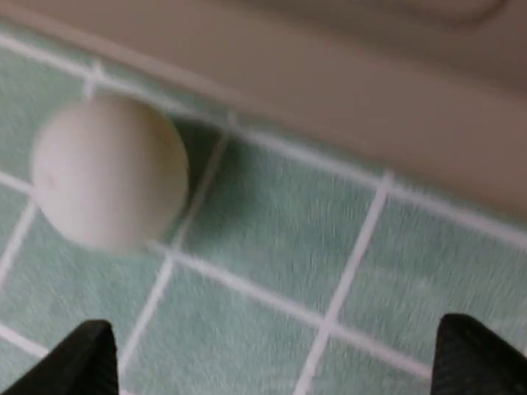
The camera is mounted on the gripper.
Could a parallel gripper set to 6cm close around the plain ball at <109, 154>? Return a boolean.
true
